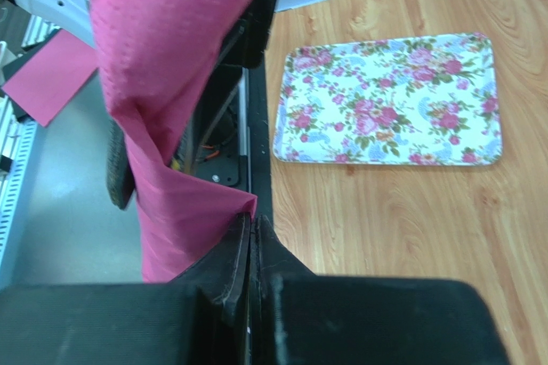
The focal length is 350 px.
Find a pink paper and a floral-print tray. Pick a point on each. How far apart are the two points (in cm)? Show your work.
Pink paper: pixel (43, 85), depth: about 75.9 cm
Floral-print tray: pixel (389, 100), depth: about 50.8 cm
Difference across the image: about 67.2 cm
Depth difference = 75.9 - 50.8 = 25.1 cm
Straight-line distance = sqrt(difference across the image^2 + depth difference^2) = sqrt(67.2^2 + 25.1^2) = 71.7 cm
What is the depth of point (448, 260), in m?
0.410
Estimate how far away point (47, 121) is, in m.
0.718
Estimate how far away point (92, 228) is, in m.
0.584
